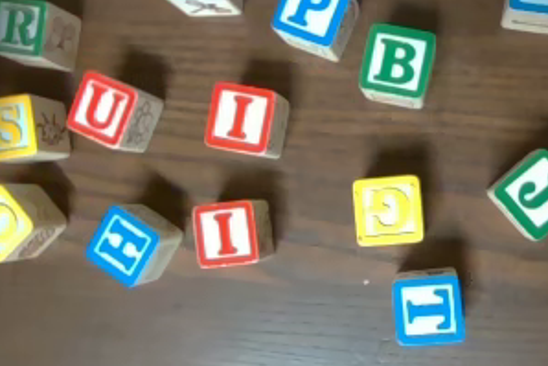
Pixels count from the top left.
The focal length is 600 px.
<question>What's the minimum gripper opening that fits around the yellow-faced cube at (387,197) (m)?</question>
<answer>around 0.030 m</answer>
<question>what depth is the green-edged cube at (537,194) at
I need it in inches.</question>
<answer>around 10.2 in</answer>
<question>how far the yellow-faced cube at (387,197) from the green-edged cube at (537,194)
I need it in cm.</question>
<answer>around 6.6 cm</answer>
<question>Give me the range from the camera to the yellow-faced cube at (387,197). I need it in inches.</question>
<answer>around 10.6 in</answer>
